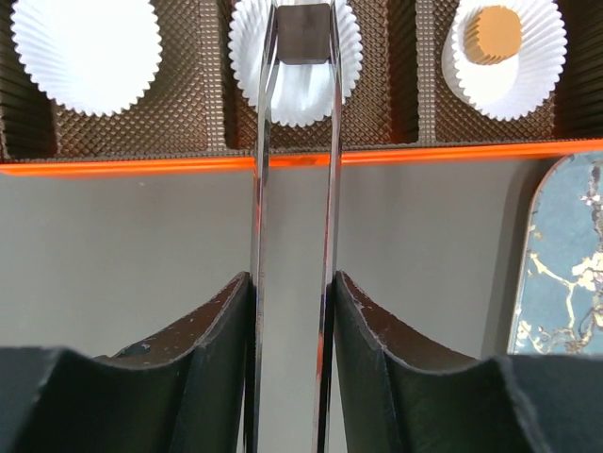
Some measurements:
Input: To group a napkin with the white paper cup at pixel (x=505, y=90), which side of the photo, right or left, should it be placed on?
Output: right
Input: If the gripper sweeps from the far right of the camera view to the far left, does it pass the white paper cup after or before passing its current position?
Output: before
